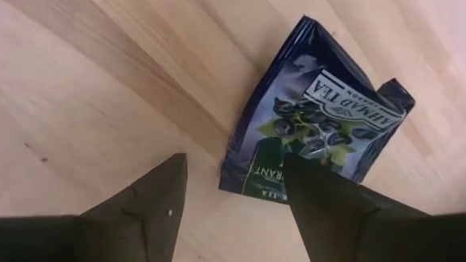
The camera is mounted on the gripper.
For the blue sachet @ (310, 137), what's the left/right correction for the gripper in centimetres? No need to be exact. Don't use digits. right three centimetres
up or down in the picture so the gripper points at the blue sachet @ (310, 137) up
